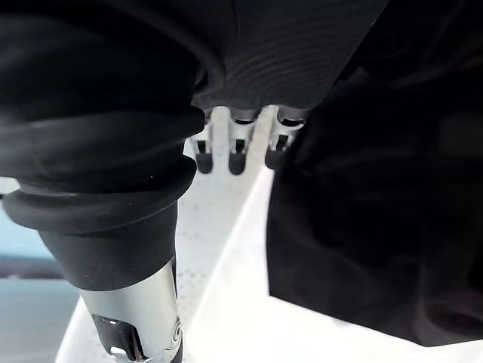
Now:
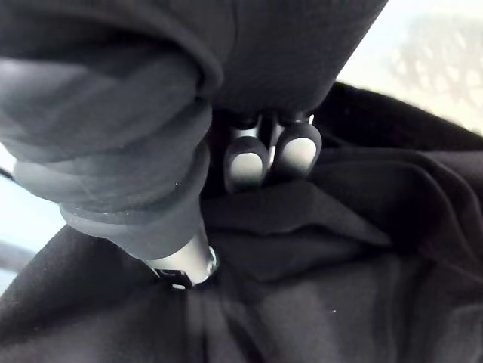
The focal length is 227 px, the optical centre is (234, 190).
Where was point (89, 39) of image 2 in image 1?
on the gripper
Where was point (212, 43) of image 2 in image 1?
on the gripper
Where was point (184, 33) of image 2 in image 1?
on the gripper
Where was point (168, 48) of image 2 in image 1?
on the gripper
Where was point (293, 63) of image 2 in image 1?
on the gripper
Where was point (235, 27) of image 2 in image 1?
on the gripper
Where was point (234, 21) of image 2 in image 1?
on the gripper
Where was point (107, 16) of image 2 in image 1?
on the gripper
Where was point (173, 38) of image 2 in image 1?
on the gripper
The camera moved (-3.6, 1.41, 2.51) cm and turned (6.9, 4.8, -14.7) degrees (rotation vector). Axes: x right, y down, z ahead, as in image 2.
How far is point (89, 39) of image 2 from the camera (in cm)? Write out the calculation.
Match in image 1: it moves with the camera, so can't triangulate
Depth ≈ 3.6 cm
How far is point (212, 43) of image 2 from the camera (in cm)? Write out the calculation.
Match in image 1: it moves with the camera, so can't triangulate
Depth ≈ 4.8 cm
